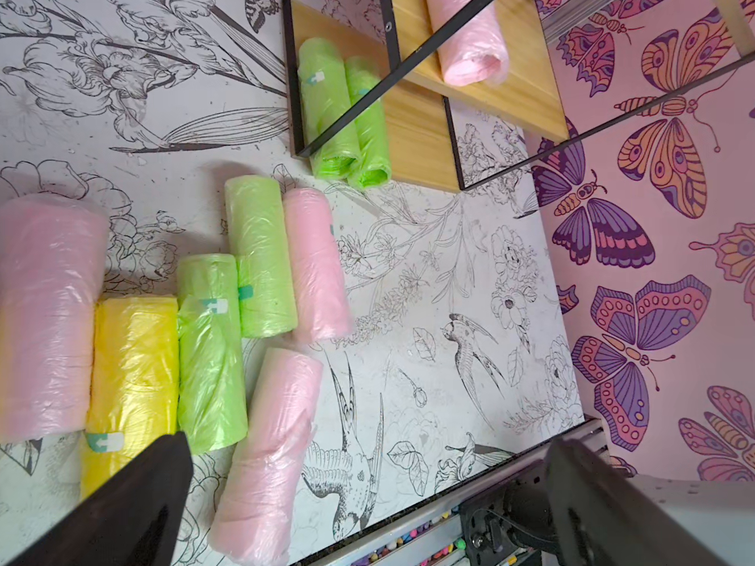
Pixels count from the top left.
(1) If the gripper slid straight sideways into the yellow roll at (133, 385), which side of the yellow roll at (133, 385), as the camera sees it, would not take the hit, right or left?
Solution: left
(2) If the image were flipped only top to bottom, which side of the green roll at (254, 202) would the pink roll at (50, 231) be on, right or left?
Solution: left
(3) If one person said the green roll at (254, 202) is left of the pink roll at (50, 231) and another said the pink roll at (50, 231) is left of the green roll at (254, 202), which claim would be wrong, the first claim or the second claim?
Solution: the first claim
(4) If I tell the robot to shift its gripper rightward in the camera frame, will that help it reach the yellow roll at (133, 385)?
Solution: no
